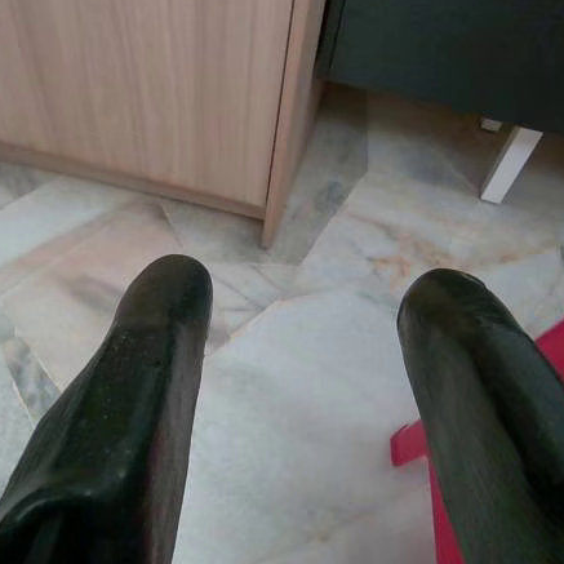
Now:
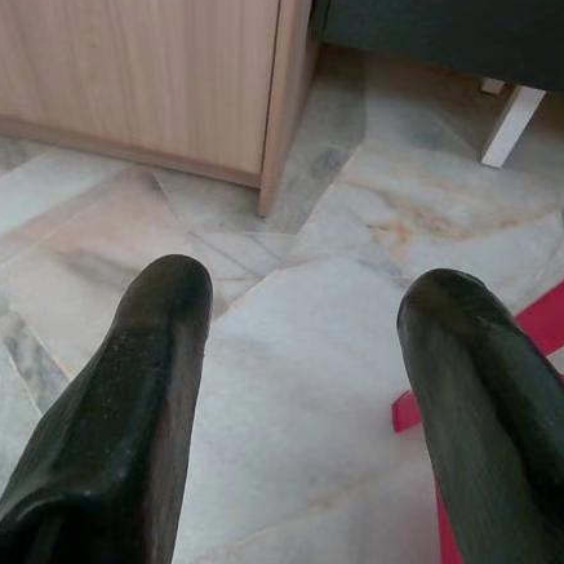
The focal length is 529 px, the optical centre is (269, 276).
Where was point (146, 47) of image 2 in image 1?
[157, 84]
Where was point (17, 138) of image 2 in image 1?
[27, 166]
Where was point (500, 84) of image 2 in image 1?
[498, 124]
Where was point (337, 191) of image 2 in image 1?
[339, 224]
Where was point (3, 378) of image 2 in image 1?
[5, 404]
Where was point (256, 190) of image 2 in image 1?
[260, 221]
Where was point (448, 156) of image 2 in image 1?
[448, 192]
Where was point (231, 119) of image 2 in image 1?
[238, 154]
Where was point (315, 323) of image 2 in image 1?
[316, 354]
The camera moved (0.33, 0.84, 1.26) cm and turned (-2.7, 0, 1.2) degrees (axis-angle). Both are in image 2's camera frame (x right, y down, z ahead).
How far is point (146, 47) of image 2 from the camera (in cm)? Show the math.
Match in image 1: (157, 84)
Lens distortion: small
Without the rotation = (157, 84) rotated by (2.7, 0, -1.2) degrees = (151, 58)
Shift in y = 58 − 47 = 11 px
Pixels from centre = 58 − 276 = -218 px
Depth = (focal length × move down − pixels from centre × move ahead) ÷ shift = (529 × 0.84 − (-218) × 1.26) ÷ 11 = (444.36 − (-274.68)) ÷ 11 = 719.04 ÷ 11 = 65.4 cm
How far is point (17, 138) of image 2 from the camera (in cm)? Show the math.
Match in image 1: (27, 166)
Lens distortion: small
Without the rotation = (27, 166) rotated by (2.7, 0, -1.2) degrees = (22, 145)
Shift in y = 145 − 138 = 7 px, too small to triangulate
Depth ≈ 91.2 cm
